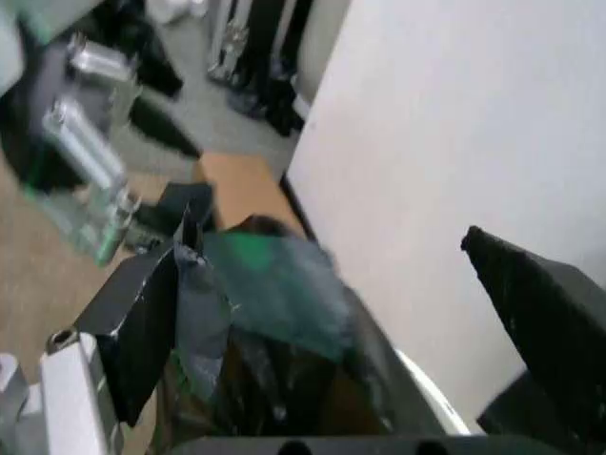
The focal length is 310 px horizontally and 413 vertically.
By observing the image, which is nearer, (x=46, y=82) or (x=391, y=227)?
(x=46, y=82)

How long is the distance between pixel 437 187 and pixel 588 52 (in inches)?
8.38

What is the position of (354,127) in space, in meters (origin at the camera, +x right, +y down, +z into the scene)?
(0.112, -0.163, 0.676)

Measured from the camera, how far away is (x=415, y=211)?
54.3 cm

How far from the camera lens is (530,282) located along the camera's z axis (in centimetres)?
8.7

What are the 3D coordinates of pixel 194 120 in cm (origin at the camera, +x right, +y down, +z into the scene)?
(-32.8, -24.1, 92.8)

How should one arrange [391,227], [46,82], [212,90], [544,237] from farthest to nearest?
[212,90] → [391,227] → [544,237] → [46,82]

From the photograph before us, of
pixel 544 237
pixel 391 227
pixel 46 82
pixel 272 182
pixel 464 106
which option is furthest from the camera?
pixel 272 182

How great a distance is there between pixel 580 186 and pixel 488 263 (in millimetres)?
372

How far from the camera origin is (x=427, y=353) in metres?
0.512

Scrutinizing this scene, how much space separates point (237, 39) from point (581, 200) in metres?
1.045

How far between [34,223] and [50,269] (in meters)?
0.078

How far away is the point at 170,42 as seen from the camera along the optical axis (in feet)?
3.880

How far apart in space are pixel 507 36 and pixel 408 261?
29.1 cm

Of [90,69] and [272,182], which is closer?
[90,69]

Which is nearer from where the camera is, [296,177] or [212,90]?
[296,177]

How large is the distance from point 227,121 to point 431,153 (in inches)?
27.96

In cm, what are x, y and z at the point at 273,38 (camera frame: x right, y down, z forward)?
(-10.8, -51.7, 112.7)

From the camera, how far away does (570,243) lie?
1.209 feet

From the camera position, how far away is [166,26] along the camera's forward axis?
1263 mm

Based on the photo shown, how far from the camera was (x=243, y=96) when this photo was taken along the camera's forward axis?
1.104 metres

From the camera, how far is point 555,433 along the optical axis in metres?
0.337

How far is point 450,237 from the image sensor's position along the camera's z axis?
1.606ft
